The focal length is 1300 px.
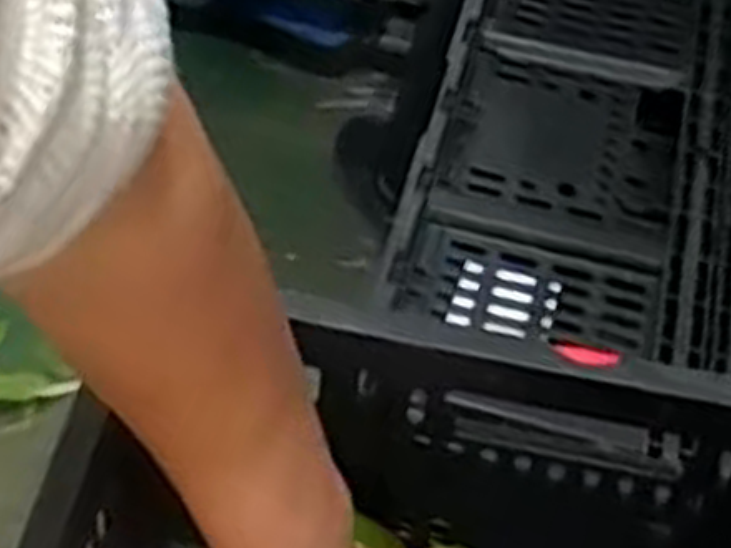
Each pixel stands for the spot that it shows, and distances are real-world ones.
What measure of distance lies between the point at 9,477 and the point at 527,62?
0.758 metres

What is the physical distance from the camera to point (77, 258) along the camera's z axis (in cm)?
36.5

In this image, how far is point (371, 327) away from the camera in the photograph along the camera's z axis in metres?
0.550

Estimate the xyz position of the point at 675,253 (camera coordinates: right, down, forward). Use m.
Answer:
(0.192, -0.015, 0.849)

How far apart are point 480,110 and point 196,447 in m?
0.546

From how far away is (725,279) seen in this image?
84.2 centimetres

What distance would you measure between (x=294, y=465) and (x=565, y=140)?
0.515 m

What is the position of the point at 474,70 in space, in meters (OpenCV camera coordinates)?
(0.079, -0.151, 0.965)

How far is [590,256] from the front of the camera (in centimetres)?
84.6

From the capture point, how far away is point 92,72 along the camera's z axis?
11.16 inches

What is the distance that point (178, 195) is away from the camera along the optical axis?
0.361 metres

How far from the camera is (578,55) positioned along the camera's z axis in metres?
0.978

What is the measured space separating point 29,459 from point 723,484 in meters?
0.971

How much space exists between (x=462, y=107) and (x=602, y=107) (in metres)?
0.106

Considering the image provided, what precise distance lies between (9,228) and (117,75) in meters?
0.043

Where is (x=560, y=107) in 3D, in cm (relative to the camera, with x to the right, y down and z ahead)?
(13.9, -12.2, 95.5)

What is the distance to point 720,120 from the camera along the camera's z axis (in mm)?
937

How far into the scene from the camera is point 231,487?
0.448 m
